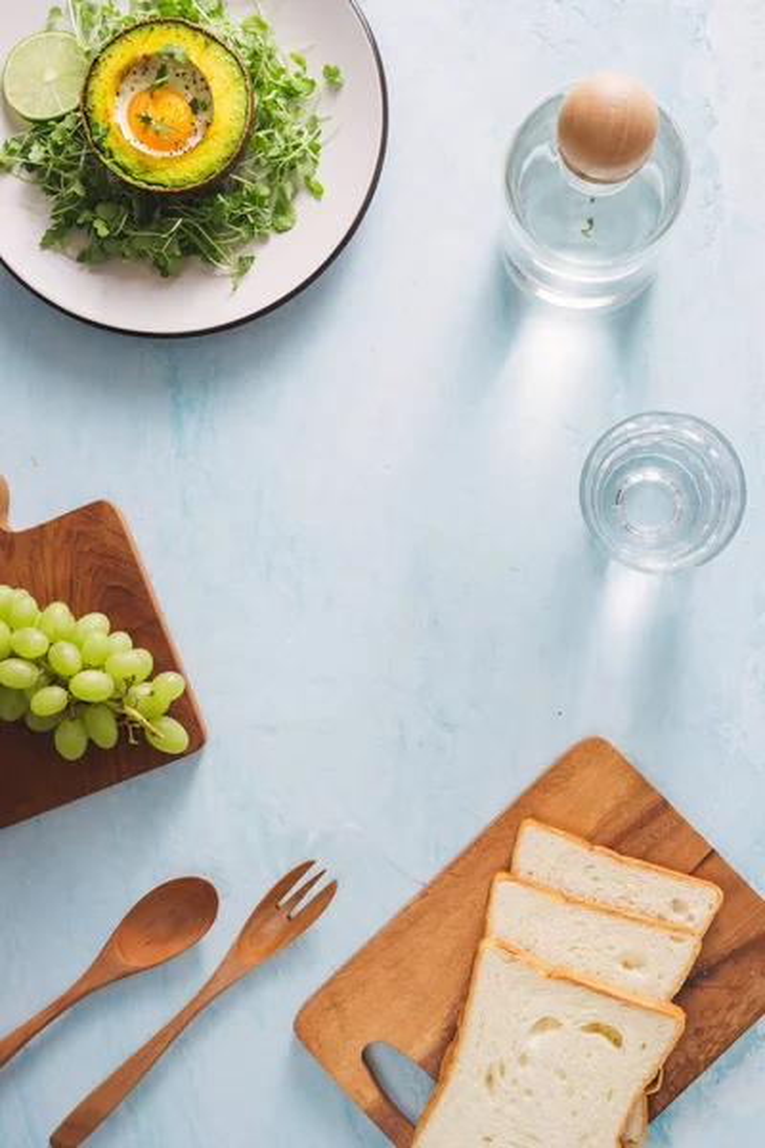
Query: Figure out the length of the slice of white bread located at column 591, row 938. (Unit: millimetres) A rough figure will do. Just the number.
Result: 108
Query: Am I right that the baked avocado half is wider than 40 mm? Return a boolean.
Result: true
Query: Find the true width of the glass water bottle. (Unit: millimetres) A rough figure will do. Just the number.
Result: 90
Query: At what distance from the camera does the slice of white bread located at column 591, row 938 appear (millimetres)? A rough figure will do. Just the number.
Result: 953
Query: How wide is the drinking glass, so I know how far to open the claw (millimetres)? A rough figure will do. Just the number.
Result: 84
